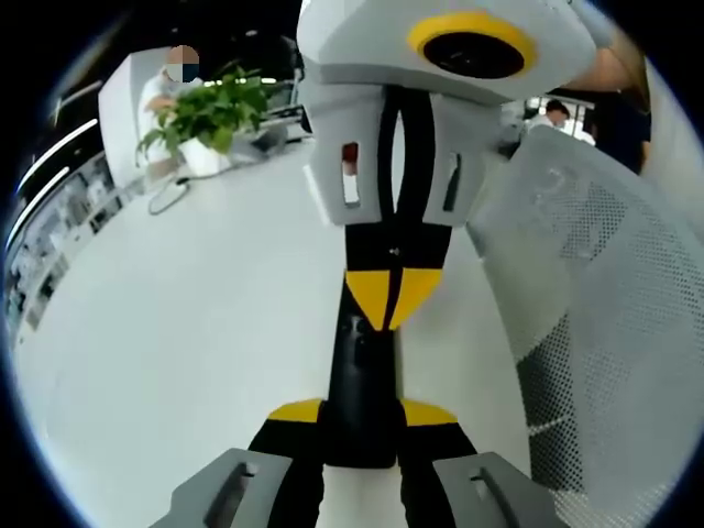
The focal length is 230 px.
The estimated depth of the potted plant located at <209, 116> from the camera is 347 mm.
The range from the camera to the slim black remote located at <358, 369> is 132 mm.
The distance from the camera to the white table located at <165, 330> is 159 mm.
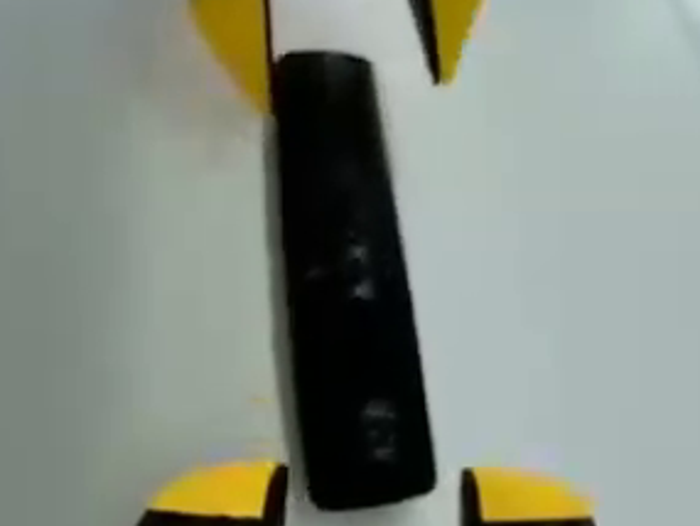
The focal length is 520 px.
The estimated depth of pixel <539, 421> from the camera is 167 mm.
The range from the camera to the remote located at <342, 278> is 153 mm.
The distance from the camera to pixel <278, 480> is 101 mm.
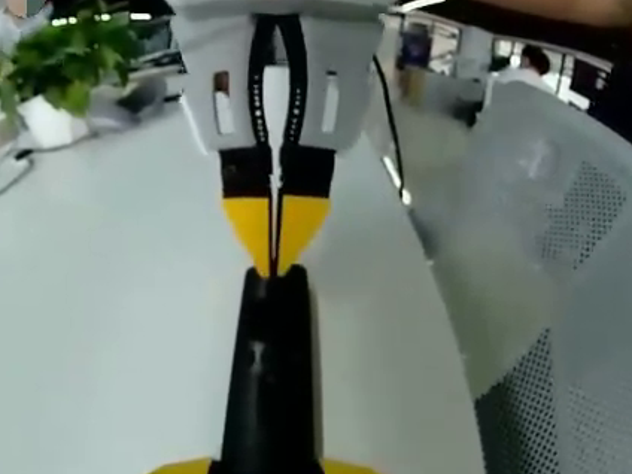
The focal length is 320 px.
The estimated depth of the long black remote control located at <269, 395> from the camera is 118 mm.
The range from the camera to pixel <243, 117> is 126 mm.
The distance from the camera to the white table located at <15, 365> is 120 mm.
